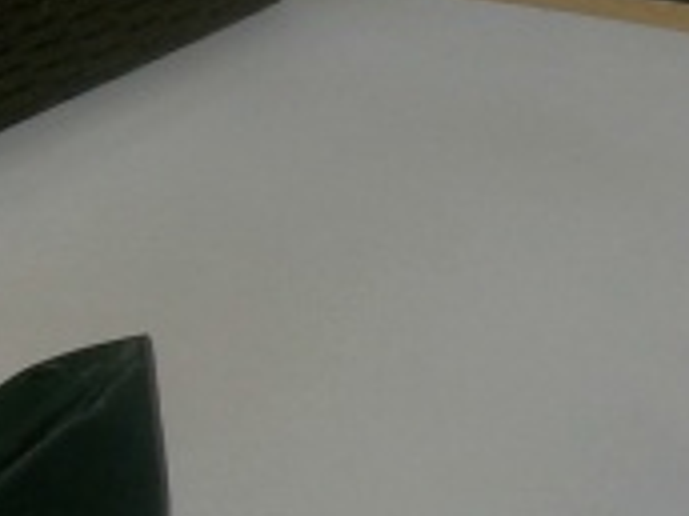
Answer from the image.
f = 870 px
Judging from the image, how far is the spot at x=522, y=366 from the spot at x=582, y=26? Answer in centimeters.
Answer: 27.9 centimeters
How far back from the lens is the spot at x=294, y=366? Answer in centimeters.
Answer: 27.5 centimeters
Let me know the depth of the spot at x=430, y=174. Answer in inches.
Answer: 14.2 inches
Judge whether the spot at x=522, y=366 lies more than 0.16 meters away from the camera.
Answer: yes
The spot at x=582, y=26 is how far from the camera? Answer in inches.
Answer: 18.5 inches
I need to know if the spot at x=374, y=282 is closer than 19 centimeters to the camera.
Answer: no
